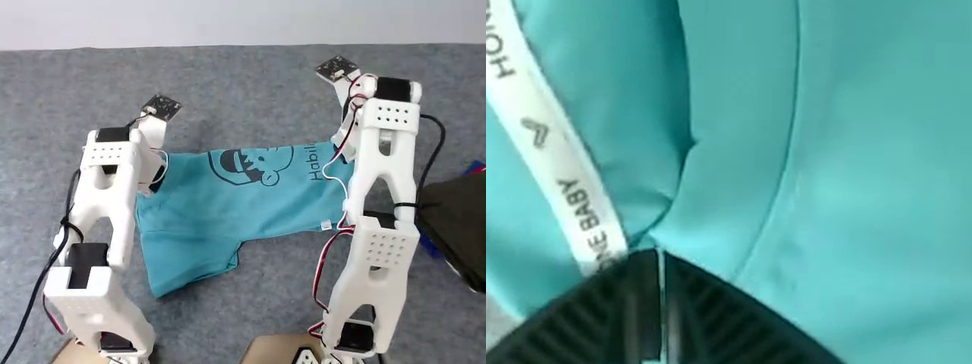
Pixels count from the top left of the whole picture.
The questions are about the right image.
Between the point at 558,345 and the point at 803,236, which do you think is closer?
the point at 558,345

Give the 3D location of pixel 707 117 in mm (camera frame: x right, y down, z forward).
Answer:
(-4, -12, 132)

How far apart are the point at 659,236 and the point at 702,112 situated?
25mm

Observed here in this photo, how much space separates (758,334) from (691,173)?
0.036 metres

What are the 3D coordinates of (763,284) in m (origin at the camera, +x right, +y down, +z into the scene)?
(0.007, 0.020, 0.143)

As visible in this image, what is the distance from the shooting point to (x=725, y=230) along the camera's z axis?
0.448ft

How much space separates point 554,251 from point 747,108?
0.043 m

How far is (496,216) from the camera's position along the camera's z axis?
123 mm

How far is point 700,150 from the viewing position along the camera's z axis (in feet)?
0.437

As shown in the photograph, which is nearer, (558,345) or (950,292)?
(558,345)

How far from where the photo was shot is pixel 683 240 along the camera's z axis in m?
0.135

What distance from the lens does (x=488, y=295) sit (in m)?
0.159

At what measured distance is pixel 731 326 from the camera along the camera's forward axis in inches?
4.35

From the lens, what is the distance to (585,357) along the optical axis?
0.340 feet

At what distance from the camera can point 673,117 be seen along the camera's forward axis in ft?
0.433

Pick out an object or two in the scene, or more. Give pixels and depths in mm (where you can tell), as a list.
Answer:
- teal shirt [911,83]
- white printed tape [538,136]: 119 mm
